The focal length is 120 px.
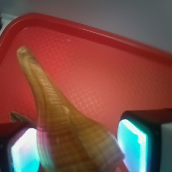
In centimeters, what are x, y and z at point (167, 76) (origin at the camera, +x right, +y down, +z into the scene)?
(14.3, -1.6, 20.7)

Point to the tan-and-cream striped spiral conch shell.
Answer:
[66, 129]

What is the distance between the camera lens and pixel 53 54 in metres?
0.19

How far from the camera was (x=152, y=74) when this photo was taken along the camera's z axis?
20.5 cm

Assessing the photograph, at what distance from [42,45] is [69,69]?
62 millimetres

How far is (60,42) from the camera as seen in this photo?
0.20 meters

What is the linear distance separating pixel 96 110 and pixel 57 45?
0.13 meters

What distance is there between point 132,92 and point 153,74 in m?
0.05

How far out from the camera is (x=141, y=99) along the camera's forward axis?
193 mm

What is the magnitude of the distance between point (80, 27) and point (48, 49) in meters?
0.07

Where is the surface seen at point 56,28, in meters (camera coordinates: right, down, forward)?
(-0.052, -0.102, 0.202)

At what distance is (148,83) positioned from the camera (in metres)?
0.20

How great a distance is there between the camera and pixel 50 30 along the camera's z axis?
0.20 meters

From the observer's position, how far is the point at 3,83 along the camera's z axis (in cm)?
17.5

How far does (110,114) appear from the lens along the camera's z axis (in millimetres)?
182
